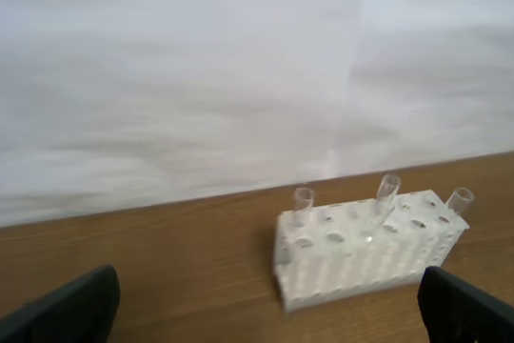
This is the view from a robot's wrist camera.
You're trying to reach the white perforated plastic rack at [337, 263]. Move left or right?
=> Easy: right.
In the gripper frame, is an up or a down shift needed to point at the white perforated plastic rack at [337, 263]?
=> In the tool frame, pointing straight at the white perforated plastic rack at [337, 263] requires the gripper to move down.
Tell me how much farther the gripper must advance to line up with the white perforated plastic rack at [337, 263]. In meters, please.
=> The white perforated plastic rack at [337, 263] is 0.143 m ahead.
